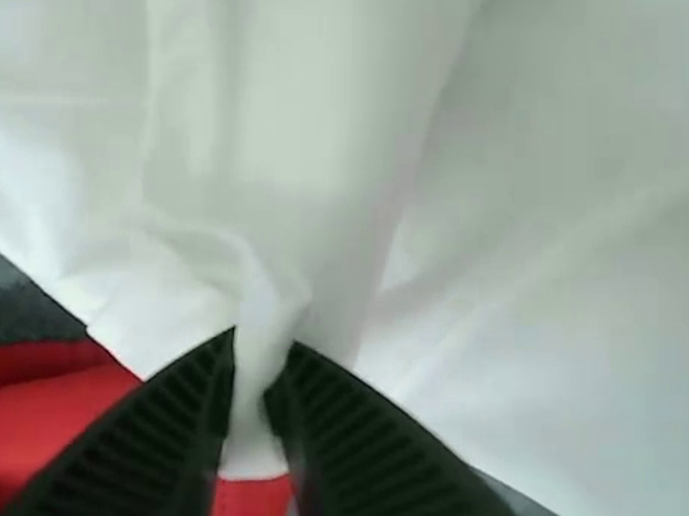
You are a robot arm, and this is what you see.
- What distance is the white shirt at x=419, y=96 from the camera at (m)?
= 0.135
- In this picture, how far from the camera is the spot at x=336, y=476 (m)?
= 0.094
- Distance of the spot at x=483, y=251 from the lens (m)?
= 0.148
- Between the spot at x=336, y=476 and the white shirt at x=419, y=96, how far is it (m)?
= 0.076
